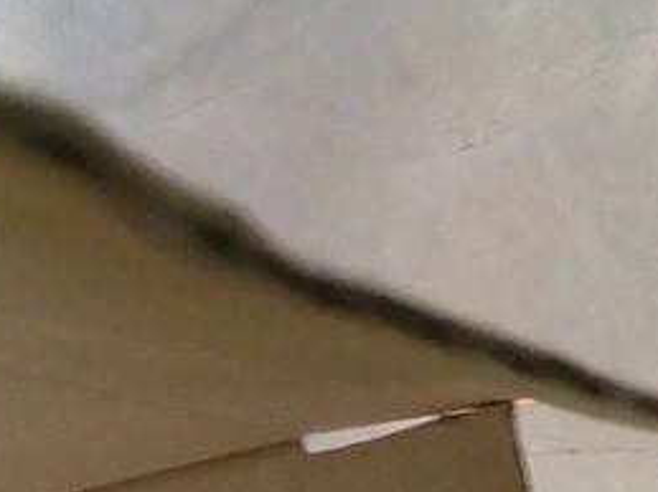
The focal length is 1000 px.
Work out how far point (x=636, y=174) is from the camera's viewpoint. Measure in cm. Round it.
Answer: Estimated at 23 cm.
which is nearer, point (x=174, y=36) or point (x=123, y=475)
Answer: Point (x=123, y=475), I think.
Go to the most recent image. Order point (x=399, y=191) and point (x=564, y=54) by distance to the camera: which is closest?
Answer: The closer one is point (x=564, y=54).
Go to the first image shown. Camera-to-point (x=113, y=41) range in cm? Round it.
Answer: That's 34 cm.
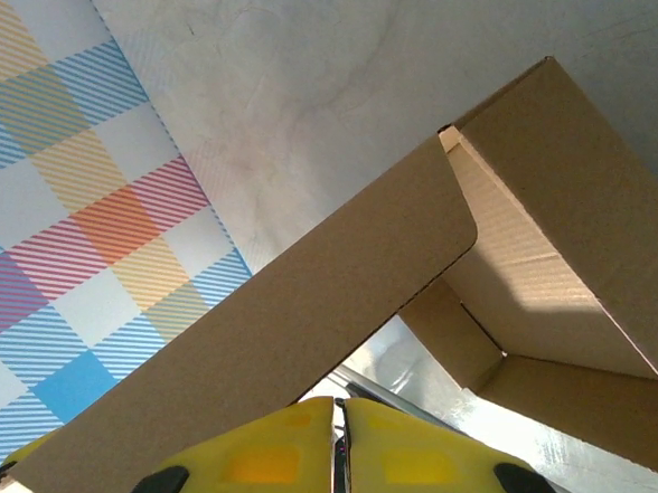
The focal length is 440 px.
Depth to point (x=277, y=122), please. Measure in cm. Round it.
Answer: Roughly 37 cm.
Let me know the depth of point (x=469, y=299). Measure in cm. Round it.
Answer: 30 cm from the camera.
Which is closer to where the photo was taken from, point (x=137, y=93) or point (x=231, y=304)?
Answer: Point (x=231, y=304) is nearer the lens.
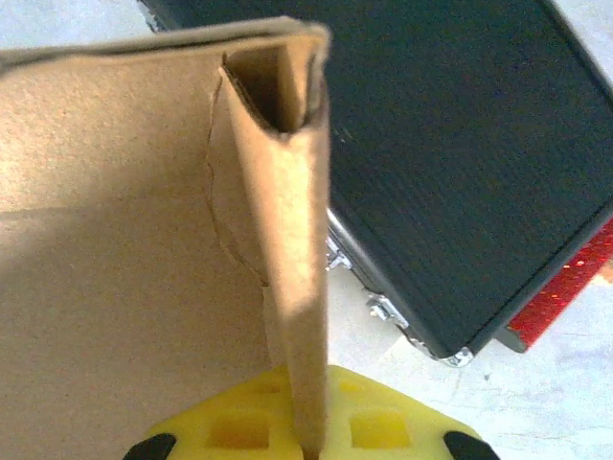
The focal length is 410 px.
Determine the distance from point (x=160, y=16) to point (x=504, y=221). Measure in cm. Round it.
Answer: roughly 23 cm
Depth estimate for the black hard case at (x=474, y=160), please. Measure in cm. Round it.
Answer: 25 cm, roughly.
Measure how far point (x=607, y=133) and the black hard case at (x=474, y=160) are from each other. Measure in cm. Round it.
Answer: It comes to 10 cm.
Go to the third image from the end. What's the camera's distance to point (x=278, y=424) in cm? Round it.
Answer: Maybe 14 cm.
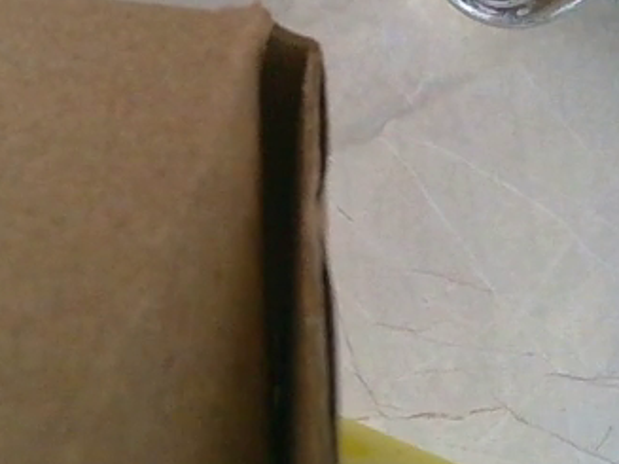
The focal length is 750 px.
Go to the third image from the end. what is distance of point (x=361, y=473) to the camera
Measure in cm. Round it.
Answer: About 6 cm from the camera.
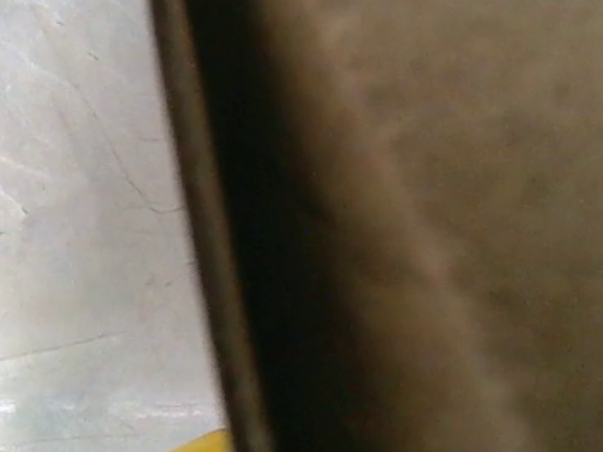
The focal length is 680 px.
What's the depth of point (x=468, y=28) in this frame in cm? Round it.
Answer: It's roughly 24 cm from the lens.
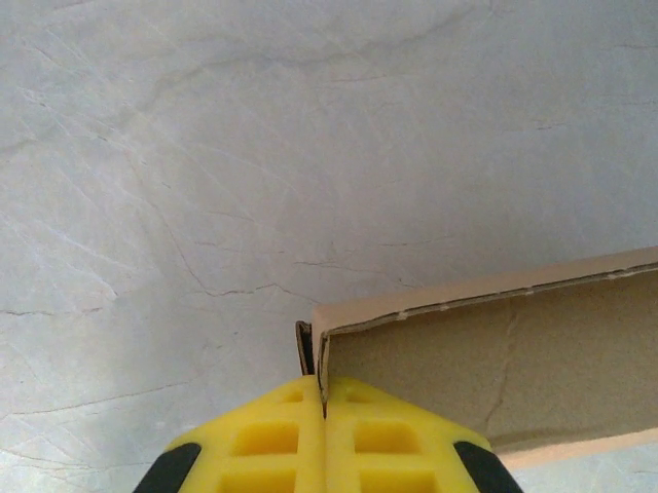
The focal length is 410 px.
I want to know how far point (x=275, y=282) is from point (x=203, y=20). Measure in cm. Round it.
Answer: Estimated: 14 cm.
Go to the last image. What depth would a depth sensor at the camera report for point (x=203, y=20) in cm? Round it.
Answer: The camera is 20 cm from point (x=203, y=20).
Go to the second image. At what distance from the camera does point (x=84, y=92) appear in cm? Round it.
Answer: Estimated at 59 cm.
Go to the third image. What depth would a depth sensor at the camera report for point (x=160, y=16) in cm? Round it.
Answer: Roughly 22 cm.
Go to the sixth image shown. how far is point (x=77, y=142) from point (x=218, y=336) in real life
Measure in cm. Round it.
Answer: I get 12 cm.
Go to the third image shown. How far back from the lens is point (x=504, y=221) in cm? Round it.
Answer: The depth is 25 cm.
